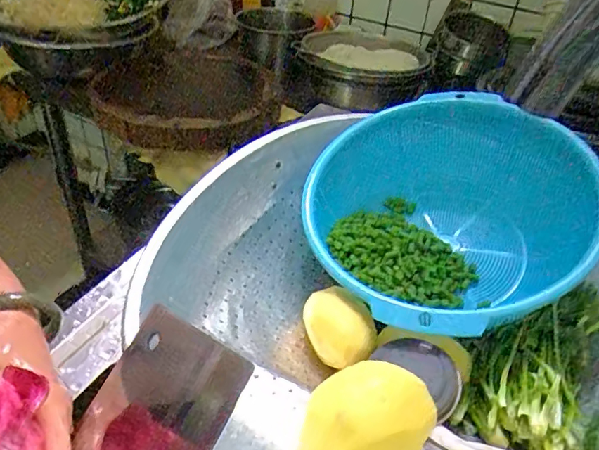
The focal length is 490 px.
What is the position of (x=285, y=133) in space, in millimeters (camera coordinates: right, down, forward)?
(-19, -119, 637)

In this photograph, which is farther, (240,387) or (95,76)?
(95,76)

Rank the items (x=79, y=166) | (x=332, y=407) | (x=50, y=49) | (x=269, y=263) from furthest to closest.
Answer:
(x=79, y=166) > (x=50, y=49) > (x=269, y=263) > (x=332, y=407)

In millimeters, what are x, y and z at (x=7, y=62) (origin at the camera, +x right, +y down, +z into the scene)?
(-685, -380, 1149)

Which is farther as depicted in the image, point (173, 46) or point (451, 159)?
point (173, 46)

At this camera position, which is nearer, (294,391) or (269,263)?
(294,391)

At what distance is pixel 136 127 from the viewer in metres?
0.948

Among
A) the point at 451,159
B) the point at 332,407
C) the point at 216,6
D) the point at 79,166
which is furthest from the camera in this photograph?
the point at 79,166

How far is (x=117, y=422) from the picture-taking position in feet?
1.097

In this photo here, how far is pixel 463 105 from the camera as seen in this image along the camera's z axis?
605mm

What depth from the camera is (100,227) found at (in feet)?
4.923

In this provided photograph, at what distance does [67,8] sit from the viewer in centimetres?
105.4

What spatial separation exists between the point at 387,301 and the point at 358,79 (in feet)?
2.077

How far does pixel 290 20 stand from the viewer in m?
1.240

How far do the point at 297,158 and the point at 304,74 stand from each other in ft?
1.679

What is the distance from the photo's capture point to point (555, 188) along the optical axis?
0.600 meters

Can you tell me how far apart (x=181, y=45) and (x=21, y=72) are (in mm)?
376

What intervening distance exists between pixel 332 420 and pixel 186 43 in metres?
1.132

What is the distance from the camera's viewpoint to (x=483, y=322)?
0.427 meters

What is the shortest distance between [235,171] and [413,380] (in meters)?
0.311

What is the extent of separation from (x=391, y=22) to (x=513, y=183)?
0.711 m

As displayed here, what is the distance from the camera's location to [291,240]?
594 millimetres

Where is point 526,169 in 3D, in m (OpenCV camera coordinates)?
(0.279, -0.068, 0.603)
